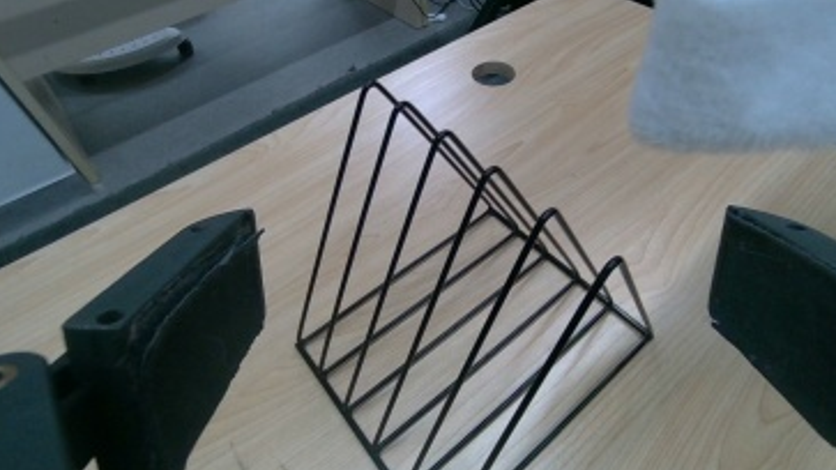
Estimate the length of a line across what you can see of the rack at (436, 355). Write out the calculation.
Real size ≈ 23.6 cm
Edges: (323, 232), (572, 418)
Size in the image = √((572 - 323)² + (418 - 232)²) = 311 px
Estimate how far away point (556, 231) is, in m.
0.409
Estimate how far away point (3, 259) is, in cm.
121.9
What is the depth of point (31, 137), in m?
1.181
